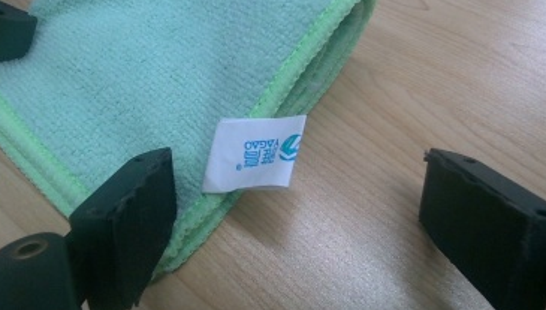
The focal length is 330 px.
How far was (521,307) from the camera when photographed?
64 mm

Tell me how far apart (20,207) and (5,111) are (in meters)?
0.033

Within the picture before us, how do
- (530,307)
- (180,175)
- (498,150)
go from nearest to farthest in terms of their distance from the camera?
(530,307) < (180,175) < (498,150)

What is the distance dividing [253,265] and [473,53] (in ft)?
0.401

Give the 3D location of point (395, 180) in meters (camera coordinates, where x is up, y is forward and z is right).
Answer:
(-0.008, 0.109, 0.041)

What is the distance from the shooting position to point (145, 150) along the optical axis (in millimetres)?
97

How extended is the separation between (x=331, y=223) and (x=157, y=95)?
0.067 m

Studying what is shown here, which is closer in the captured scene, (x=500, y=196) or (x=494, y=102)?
(x=500, y=196)

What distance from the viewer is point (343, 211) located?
0.105 meters

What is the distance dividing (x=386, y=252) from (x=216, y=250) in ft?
0.170

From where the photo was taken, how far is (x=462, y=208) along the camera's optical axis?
0.243 feet

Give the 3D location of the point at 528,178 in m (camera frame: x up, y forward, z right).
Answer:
(-0.008, 0.107, 0.084)

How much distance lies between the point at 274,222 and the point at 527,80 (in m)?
0.113

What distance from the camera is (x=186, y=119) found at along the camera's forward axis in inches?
3.77

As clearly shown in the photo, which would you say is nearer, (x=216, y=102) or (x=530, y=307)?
(x=530, y=307)

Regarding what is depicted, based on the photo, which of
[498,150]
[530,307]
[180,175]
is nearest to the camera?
[530,307]

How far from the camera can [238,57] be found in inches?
3.75

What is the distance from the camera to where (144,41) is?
0.348 ft

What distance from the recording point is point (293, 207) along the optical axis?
10.6 cm

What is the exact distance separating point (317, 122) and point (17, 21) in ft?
0.389

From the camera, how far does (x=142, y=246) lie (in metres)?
0.070

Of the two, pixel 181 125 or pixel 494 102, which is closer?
pixel 181 125

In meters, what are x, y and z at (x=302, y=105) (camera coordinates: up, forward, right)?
(0.017, 0.114, 0.010)
